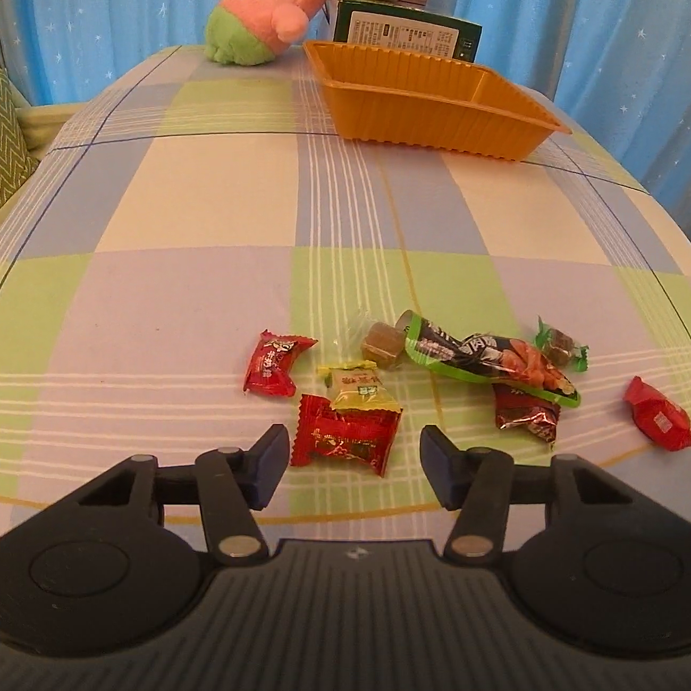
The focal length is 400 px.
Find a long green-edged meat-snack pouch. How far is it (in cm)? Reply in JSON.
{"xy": [483, 358], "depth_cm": 19.1}
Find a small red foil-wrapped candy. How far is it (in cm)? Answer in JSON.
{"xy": [660, 418], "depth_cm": 20.0}
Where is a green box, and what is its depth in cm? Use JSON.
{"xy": [362, 22], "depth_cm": 40.2}
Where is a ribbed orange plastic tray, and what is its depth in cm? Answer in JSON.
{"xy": [382, 94], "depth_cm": 29.8}
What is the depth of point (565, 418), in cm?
21.6
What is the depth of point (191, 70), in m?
0.457
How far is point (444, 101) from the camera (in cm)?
30.4
